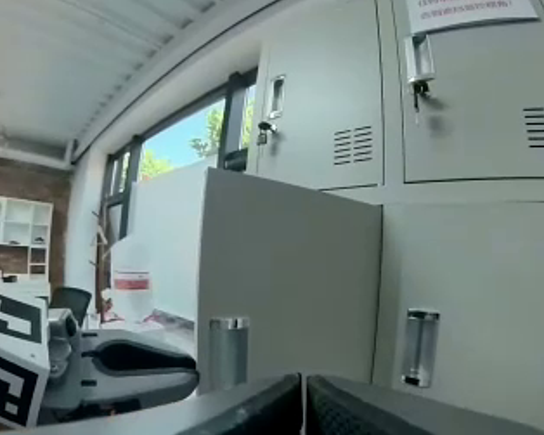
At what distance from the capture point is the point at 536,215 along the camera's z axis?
0.24 metres

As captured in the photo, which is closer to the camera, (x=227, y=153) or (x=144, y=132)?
(x=227, y=153)

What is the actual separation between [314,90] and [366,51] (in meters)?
0.12

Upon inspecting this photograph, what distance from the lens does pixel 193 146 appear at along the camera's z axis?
2.25 meters

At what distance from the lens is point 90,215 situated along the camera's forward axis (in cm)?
333.3

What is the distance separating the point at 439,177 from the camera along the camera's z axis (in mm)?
327

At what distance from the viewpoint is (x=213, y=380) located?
0.22 m

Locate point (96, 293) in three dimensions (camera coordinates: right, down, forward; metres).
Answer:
(-2.458, 0.999, 3.233)

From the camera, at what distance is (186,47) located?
177.7 cm

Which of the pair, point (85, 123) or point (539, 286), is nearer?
point (539, 286)

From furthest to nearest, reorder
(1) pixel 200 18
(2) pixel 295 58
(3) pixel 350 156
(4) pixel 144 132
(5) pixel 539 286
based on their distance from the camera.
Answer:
(4) pixel 144 132 → (1) pixel 200 18 → (2) pixel 295 58 → (3) pixel 350 156 → (5) pixel 539 286

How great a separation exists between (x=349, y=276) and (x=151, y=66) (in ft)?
8.25

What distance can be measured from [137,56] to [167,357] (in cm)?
269.1

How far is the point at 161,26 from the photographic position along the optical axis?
70.44 inches

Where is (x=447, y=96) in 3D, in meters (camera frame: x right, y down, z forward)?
(0.260, -0.191, 0.332)

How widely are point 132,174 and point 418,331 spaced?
3247mm

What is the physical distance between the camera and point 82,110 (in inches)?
112.66

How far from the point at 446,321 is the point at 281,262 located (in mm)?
237

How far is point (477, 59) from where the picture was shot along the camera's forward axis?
0.31 metres

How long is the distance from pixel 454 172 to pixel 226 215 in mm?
309

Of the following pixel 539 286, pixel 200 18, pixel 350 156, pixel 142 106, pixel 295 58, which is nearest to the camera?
pixel 539 286

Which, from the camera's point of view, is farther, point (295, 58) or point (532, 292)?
point (295, 58)

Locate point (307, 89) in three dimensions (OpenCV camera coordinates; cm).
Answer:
(6.8, -26.1, 50.5)
